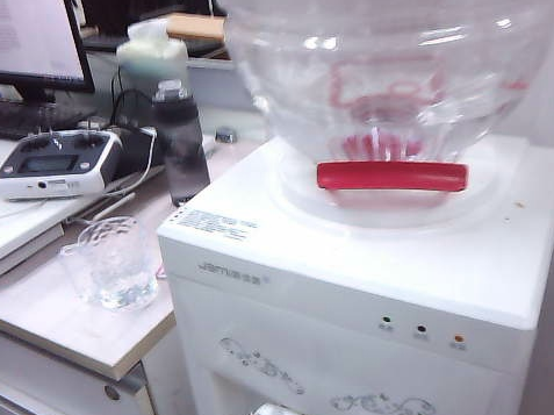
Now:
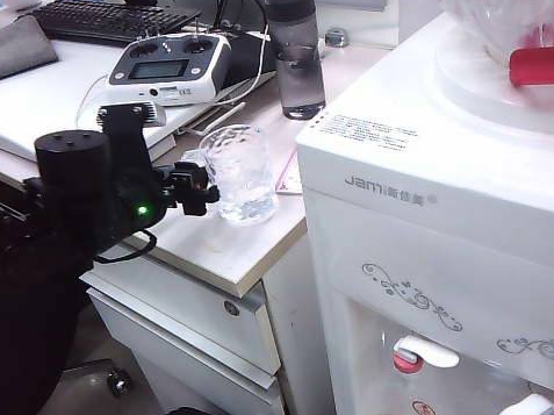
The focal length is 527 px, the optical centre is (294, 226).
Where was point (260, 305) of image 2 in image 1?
[140, 387]
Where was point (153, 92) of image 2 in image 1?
[42, 185]
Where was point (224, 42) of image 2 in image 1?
[115, 139]
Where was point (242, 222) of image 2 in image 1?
[124, 308]
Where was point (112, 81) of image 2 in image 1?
[0, 175]
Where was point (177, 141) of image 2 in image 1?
[65, 230]
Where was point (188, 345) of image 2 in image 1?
out of view
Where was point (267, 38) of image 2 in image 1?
[155, 137]
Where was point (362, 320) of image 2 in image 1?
[229, 393]
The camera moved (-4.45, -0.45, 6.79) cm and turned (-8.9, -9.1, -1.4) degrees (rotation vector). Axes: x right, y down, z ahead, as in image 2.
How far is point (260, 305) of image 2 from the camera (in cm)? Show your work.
Same point in image 1: (140, 387)
Lens distortion: small
With the camera's turn undone = (140, 387) rotated by (8.9, 9.1, 1.4) degrees = (229, 295)
Shift in x = 229 − 260 = -31 px
Pixels from centre = 229 − 294 = -65 px
Depth = (focal length × move right − pixels from centre × move ahead) / shift = (527 × (-4.45) − (-65) × 6.79) / (-31) = (-2345.15 − (-441.35)) / (-31) = -1903.8 / (-31) = 61.4 cm
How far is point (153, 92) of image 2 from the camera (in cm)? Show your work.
Same point in image 1: (42, 185)
Lens distortion: small
With the camera's turn undone = (42, 185) rotated by (8.9, 9.1, 1.4) degrees = (136, 101)
Shift in x = 136 − 153 = -17 px
Pixels from centre = 136 − 294 = -158 px
Depth = (focal length × move right − pixels from centre × move ahead) / shift = (527 × (-4.45) − (-158) × 6.79) / (-17) = (-2345.15 − (-1072.82)) / (-17) = -1272.33 / (-17) = 74.8 cm
